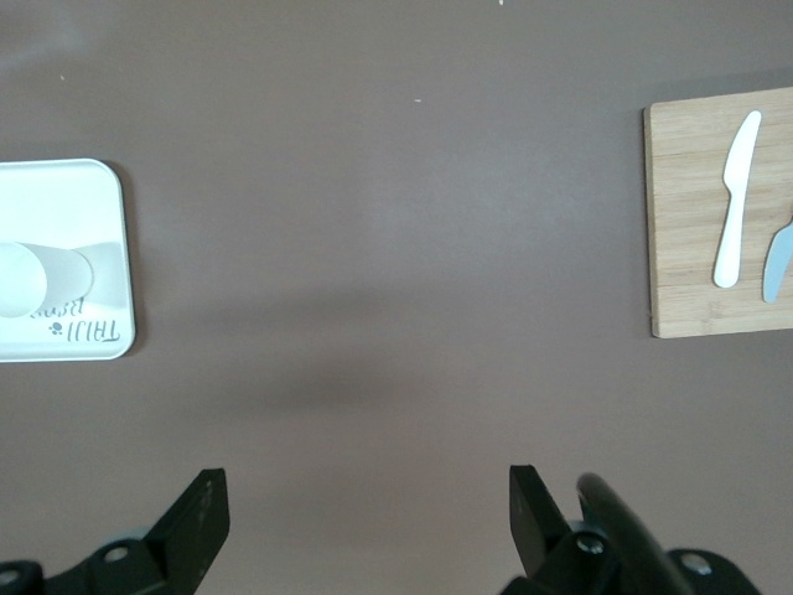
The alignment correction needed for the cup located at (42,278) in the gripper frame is 32.5 centimetres left and 4.6 centimetres up.
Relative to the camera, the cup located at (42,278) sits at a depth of 45.1 centimetres.
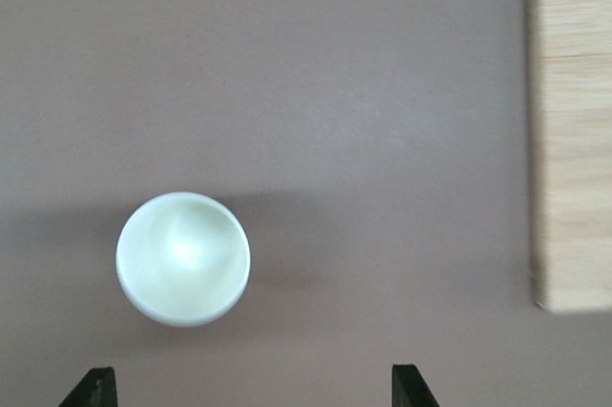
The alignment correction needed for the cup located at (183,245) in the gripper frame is 5.9 centimetres left and 0.9 centimetres up.
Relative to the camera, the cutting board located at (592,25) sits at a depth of 32.8 centimetres.
